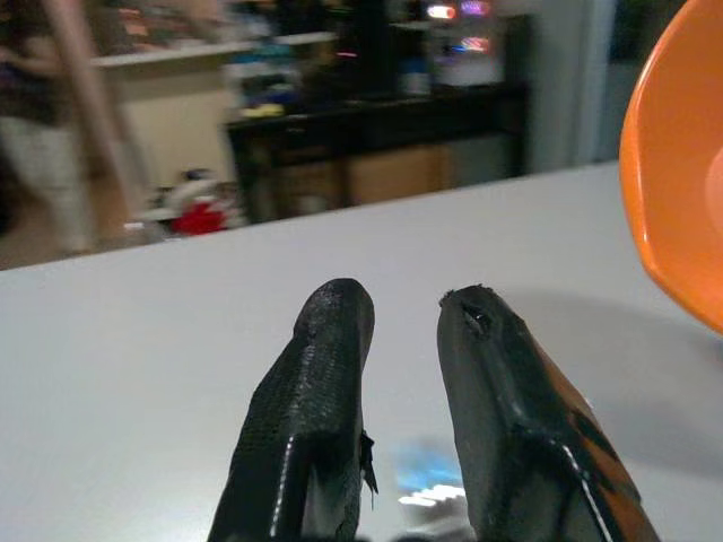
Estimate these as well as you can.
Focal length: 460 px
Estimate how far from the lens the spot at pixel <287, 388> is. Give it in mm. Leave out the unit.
64
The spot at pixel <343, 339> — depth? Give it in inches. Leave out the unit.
2.8
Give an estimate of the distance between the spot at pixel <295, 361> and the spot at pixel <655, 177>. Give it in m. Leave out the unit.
0.196
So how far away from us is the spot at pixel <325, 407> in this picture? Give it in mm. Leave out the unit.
61
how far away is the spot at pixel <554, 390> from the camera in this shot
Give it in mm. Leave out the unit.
64
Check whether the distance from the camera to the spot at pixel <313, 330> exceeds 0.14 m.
no
